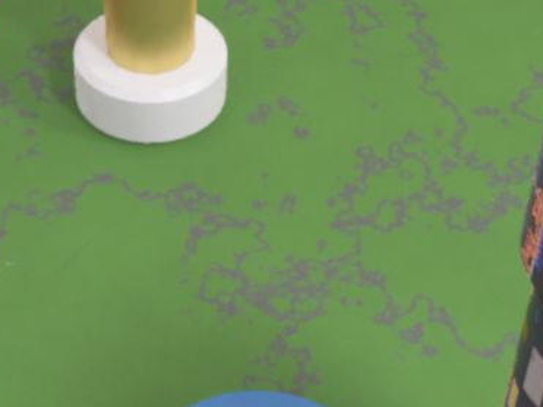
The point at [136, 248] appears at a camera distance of seventy-three centimetres.
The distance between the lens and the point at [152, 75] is seventy-seven centimetres.
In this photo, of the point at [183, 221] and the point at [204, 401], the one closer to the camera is the point at [204, 401].
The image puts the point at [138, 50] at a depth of seventy-six centimetres.
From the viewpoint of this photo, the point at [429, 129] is eighty centimetres away.
